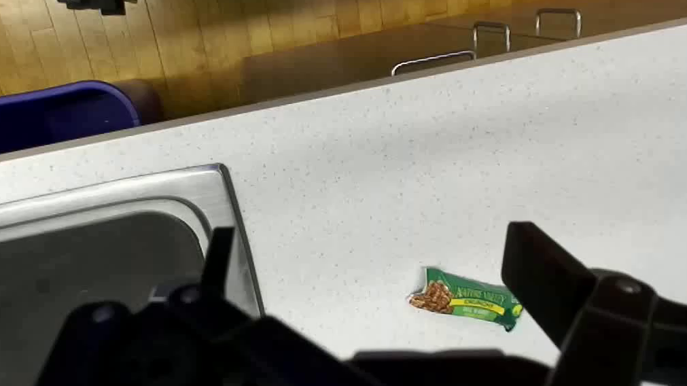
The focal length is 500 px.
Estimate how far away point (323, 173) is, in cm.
50.3
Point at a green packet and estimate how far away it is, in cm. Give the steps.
Position in the image: (458, 295)
Edges: (462, 315), (471, 280)
Size in the image = √((471 - 462)² + (315 - 280)²) = 36 px
True size ≈ 4.4 cm
Distance from the camera = focal length × true size / size in the image = 500 × 4.4 / 36 = 61.1 cm
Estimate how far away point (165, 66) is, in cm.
129.6
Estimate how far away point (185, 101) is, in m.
1.33
